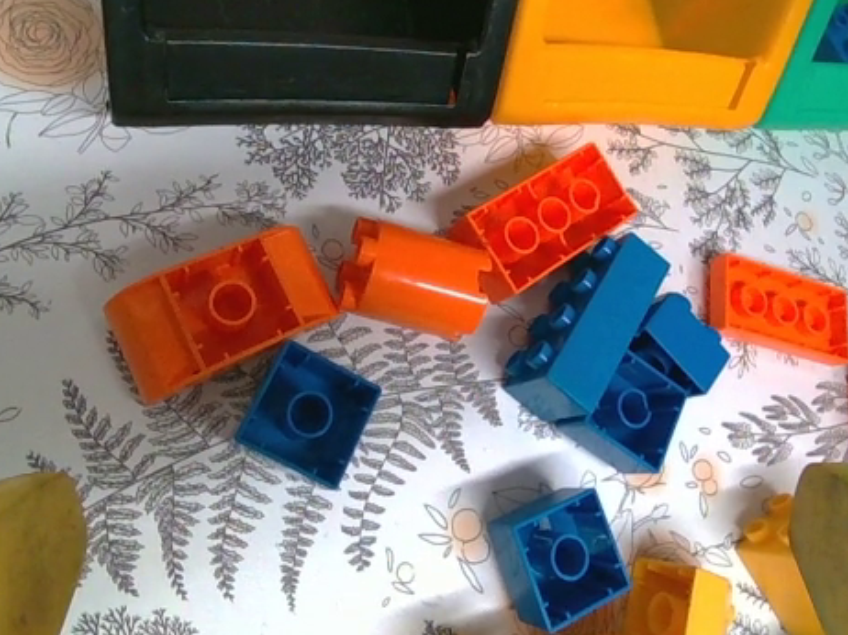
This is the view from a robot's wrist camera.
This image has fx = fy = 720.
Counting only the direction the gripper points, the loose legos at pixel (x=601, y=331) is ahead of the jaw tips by 13 cm.
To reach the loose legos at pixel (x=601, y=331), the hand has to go right.
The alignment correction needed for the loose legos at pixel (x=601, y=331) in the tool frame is 6 cm to the right and 6 cm down.
